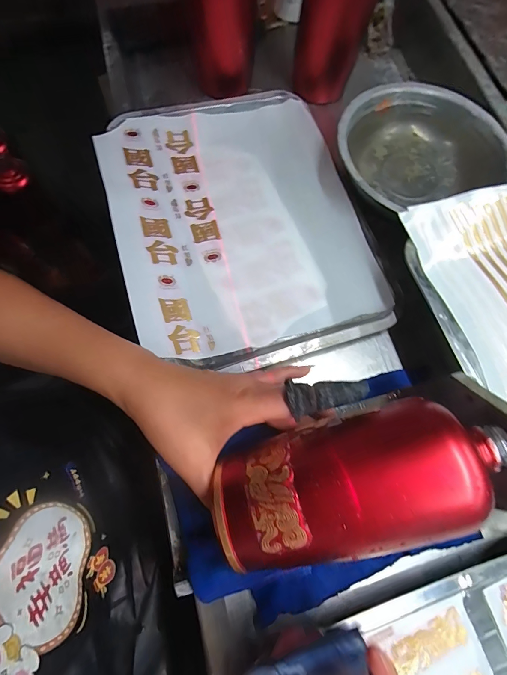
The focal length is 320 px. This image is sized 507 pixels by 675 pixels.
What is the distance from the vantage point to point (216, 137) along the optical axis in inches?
15.75

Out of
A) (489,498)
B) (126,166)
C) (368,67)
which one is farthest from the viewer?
(368,67)

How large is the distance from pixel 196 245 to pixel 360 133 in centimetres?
25.1

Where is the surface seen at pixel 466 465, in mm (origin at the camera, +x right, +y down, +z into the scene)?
(125, 75, 188)

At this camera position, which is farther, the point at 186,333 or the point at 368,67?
the point at 368,67

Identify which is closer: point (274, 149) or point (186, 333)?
point (186, 333)

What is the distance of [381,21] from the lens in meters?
0.48

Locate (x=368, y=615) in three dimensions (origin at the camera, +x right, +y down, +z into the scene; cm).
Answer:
(9.1, 21.9, 25.2)

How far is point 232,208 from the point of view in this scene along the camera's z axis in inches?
15.01

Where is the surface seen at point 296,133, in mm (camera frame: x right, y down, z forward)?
(55, -258, 405)

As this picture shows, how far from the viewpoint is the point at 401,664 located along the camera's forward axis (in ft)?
0.84

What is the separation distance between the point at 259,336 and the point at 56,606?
0.26m

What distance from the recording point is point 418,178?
15.74 inches

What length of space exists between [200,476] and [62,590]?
133 mm

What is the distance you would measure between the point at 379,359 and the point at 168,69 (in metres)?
0.49

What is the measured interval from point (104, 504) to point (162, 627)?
165 millimetres

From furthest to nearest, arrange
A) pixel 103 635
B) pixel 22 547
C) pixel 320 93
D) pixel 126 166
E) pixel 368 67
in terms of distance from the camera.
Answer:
1. pixel 368 67
2. pixel 320 93
3. pixel 126 166
4. pixel 103 635
5. pixel 22 547

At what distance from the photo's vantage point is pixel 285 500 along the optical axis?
0.19m

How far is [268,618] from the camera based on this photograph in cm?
25.9

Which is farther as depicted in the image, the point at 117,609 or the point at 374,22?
the point at 374,22

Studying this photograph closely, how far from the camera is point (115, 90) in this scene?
1.541ft

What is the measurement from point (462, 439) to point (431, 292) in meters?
0.15

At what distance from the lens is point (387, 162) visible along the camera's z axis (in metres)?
0.40
